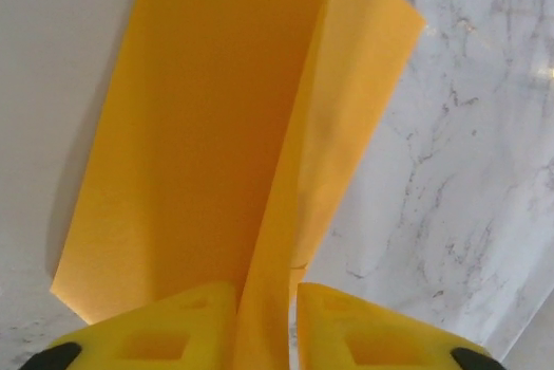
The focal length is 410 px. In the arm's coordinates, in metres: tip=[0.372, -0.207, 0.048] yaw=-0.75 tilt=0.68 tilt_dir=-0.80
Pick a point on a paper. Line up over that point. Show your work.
Paper: at (211, 135)
Going straight down, the gripper lands at: (187, 225)
Offset right in the image ≈ 0.009 m
Offset up in the image ≈ 0.025 m
Image right, in the arm's axes = (cos(yaw), sin(yaw)) = (cos(-0.75), sin(-0.75)) = (0.732, -0.682)
Image up, in the arm's axes = (-sin(yaw), cos(yaw)) = (0.682, 0.732)
Move = offset right × image right + offset up × image up = 0.009 × (0.732, -0.682) + 0.025 × (0.682, 0.732) = (0.024, 0.012) m
Goal = tip + move = (0.372, -0.207) + (0.024, 0.012) = (0.396, -0.195) m
Length of the move = √(0.024² + 0.012²) = 0.027 m
Already lined up (within 0.02 m)? 0.027 ≥ 0.02, so no
